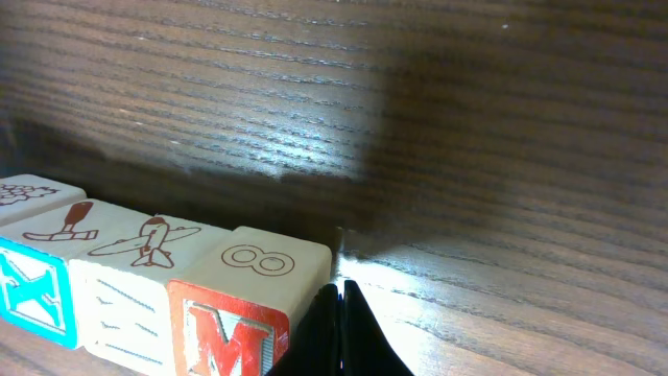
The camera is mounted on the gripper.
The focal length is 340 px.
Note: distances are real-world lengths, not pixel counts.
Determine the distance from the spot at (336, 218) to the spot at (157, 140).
Approximately 6.2 centimeters
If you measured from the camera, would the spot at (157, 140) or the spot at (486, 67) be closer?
The spot at (486, 67)
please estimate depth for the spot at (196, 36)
Approximately 9.3 centimeters
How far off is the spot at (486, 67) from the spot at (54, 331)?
Approximately 13.9 centimeters
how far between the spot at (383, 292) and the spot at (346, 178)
Approximately 4.0 centimeters
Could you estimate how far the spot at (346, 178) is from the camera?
Approximately 9.9 centimeters
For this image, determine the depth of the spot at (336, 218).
Approximately 10.4 centimeters
